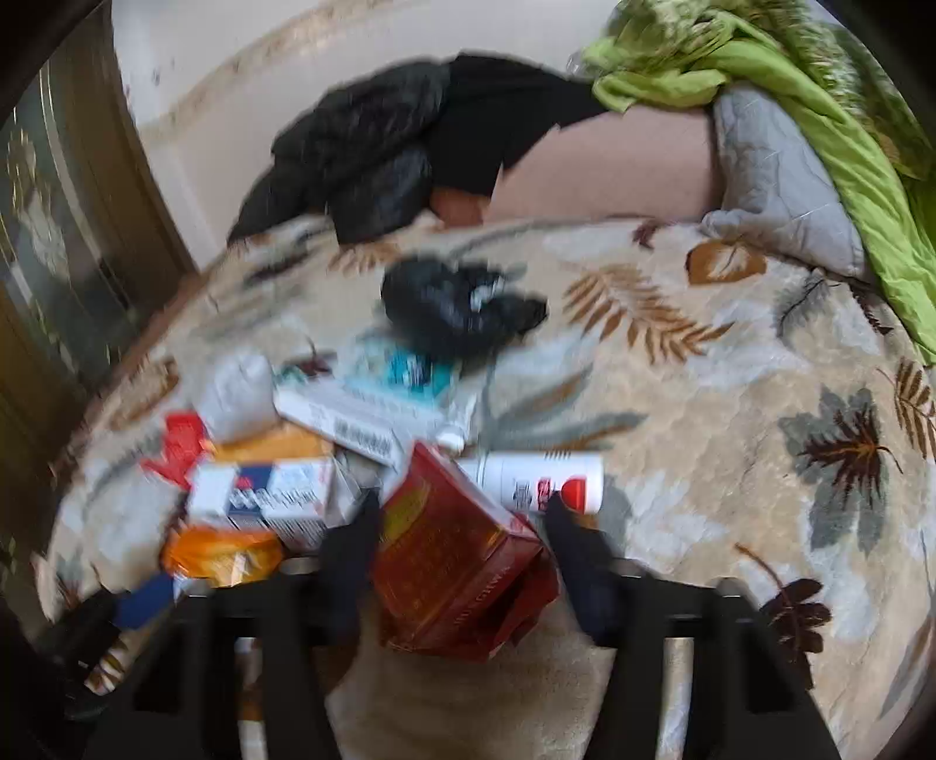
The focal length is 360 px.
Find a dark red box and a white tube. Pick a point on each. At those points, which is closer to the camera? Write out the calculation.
Dark red box: at (457, 555), depth ≈ 11.0 cm
White tube: at (543, 479), depth ≈ 16.4 cm
Depths: 11.0 < 16.4
Answer: dark red box
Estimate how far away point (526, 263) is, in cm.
35.9
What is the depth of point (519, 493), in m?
0.17
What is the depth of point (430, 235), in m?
0.48
